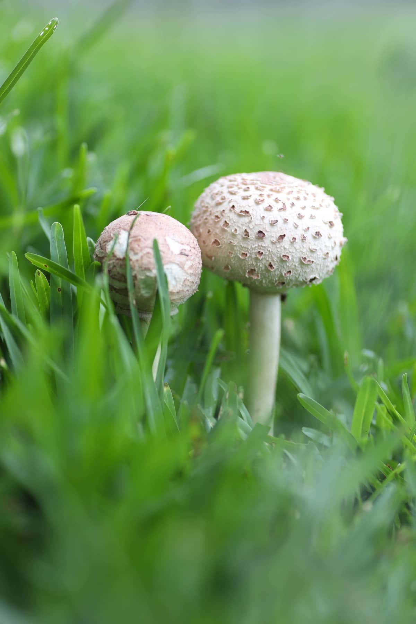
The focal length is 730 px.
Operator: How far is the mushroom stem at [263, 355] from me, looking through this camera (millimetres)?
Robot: 319 mm.
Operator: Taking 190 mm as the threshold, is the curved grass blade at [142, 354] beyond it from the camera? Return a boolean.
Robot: true
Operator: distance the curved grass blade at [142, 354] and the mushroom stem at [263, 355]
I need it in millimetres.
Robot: Roughly 88 mm in a straight line.
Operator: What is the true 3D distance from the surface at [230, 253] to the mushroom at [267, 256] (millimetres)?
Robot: Somewhere around 15 mm.
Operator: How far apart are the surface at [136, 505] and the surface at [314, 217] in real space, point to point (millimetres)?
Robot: The distance is about 139 mm.
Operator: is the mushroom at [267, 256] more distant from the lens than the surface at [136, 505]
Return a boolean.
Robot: true
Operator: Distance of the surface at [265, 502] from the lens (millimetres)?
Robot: Approximately 208 mm.
